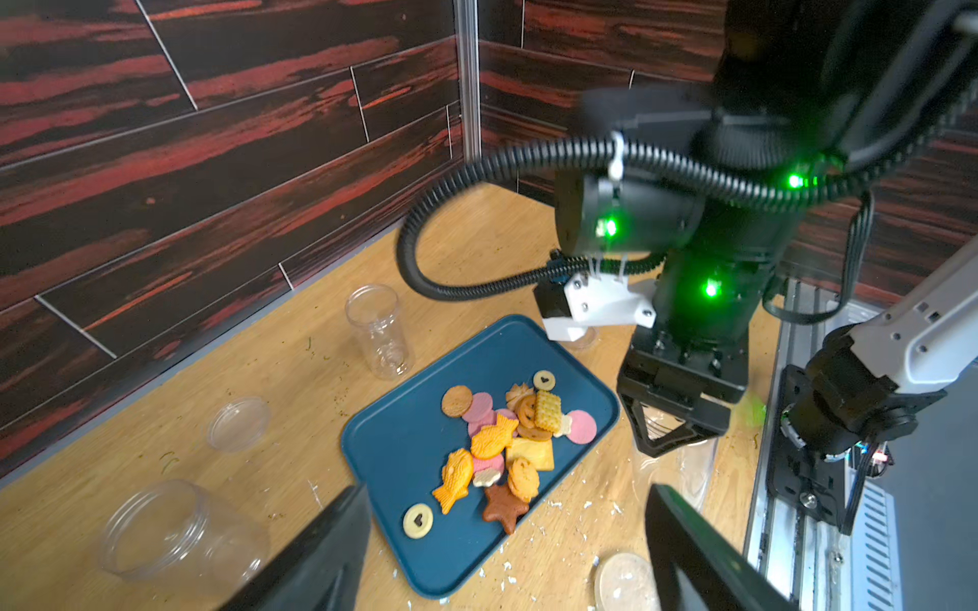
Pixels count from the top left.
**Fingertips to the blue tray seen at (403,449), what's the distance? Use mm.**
358 millimetres away.

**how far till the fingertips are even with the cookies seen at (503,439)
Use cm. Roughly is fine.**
Something like 23 centimetres.

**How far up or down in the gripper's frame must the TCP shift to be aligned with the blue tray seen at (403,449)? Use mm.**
It's 242 millimetres down.

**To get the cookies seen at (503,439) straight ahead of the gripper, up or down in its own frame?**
Shift down.

